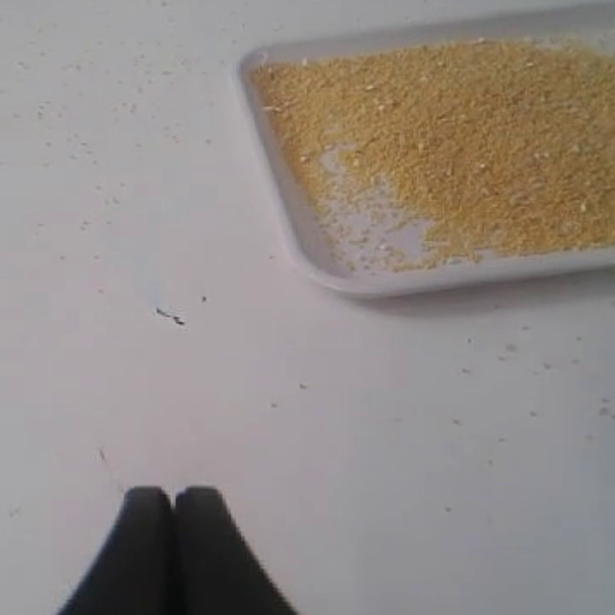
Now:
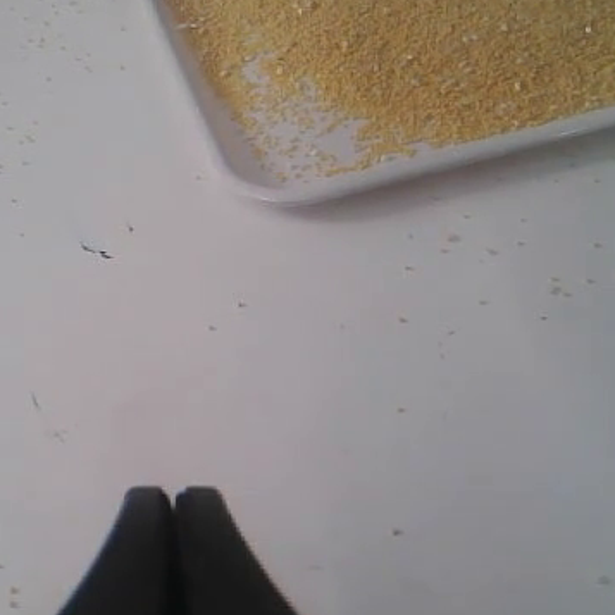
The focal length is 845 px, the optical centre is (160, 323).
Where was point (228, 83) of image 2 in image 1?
[306, 169]
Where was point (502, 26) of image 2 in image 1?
[573, 147]
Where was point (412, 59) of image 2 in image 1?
[484, 168]
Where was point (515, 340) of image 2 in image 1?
[561, 455]
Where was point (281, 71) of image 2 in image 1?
[358, 163]
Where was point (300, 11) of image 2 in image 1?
[381, 107]
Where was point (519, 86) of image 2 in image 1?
[585, 208]
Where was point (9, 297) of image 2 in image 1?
[84, 350]
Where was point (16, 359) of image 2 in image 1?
[86, 411]
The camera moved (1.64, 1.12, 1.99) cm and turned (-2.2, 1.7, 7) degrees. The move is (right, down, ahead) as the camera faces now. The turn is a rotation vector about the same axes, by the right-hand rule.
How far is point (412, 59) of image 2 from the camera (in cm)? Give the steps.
Match in image 1: (484, 168)
Lens distortion: small
With the camera's turn undone = (484, 168) rotated by (2.2, -1.7, -7) degrees = (435, 99)
Parallax in y = 99 − 59 = 40 px
Pixels from centre = 99 − 323 = -224 px
Depth = (focal length × move down − pixels from centre × move ahead) / parallax = (845 × 1.12 − (-224) × 1.99) / 40 = (946.4 − (-445.76)) / 40 = 1392.16 / 40 = 34.8 cm
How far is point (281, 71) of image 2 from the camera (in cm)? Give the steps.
Match in image 1: (358, 163)
Lens distortion: small
With the camera's turn undone = (358, 163) rotated by (2.2, -1.7, -7) degrees = (310, 109)
Parallax in y = 109 − 71 = 38 px
Pixels from centre = 109 − 323 = -214 px
Depth = (focal length × move down − pixels from centre × move ahead) / parallax = (845 × 1.12 − (-214) × 1.99) / 38 = (946.4 − (-425.86)) / 38 = 1372.26 / 38 = 36.1 cm
